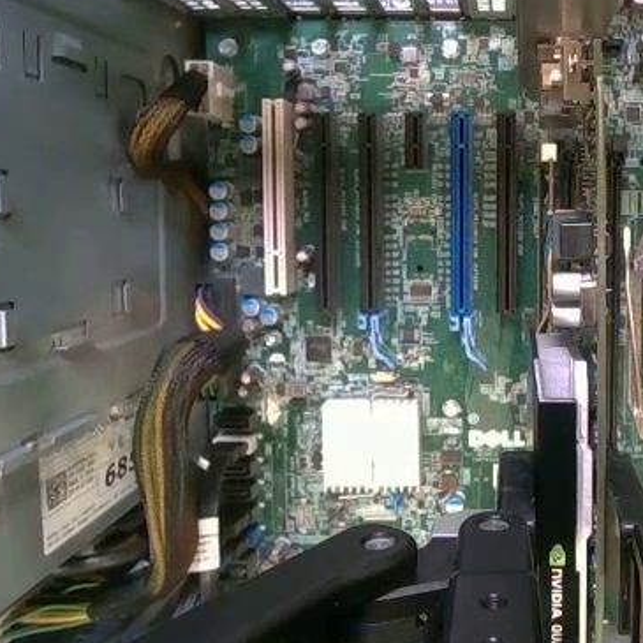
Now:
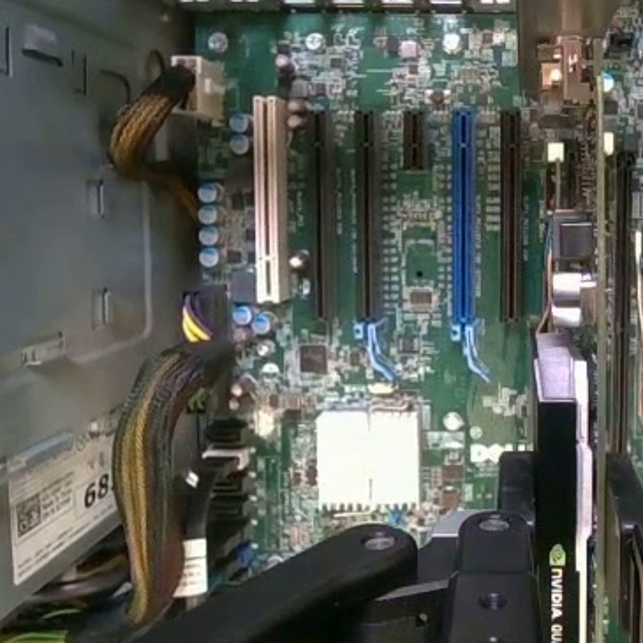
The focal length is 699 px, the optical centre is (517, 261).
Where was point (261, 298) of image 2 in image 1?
[269, 291]
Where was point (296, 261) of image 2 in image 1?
[302, 256]
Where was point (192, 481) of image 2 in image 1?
[204, 465]
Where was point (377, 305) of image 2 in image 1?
[380, 298]
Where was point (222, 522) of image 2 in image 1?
[232, 504]
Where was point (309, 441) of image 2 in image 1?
[314, 427]
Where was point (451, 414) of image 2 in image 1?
[450, 402]
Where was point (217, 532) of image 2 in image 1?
[228, 513]
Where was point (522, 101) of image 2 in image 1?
[517, 103]
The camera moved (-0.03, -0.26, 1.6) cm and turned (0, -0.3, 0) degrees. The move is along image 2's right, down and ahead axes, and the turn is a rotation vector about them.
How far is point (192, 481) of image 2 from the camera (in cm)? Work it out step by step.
Same point in image 1: (204, 465)
Lens distortion: small
Without the rotation = (204, 465) rotated by (0, 0.3, 0) degrees = (208, 465)
Shift in x = 208 − 192 = 16 px
Pixels from centre = 208 − 517 = -309 px
Depth = (focal length × move right − pixels from centre × move ahead) ÷ shift = (699 × (-0.03) − (-309) × 1.6) ÷ 16 = (-20.97 − (-494.4)) ÷ 16 = 473.43 ÷ 16 = 29.6 cm
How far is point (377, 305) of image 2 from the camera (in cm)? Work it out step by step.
Same point in image 1: (380, 298)
Lens distortion: small
Without the rotation = (380, 298) rotated by (0, 0.3, 0) degrees = (384, 298)
Shift in x = 384 − 377 = 7 px, too small to triangulate
Estimated depth ≈ 30.0 cm
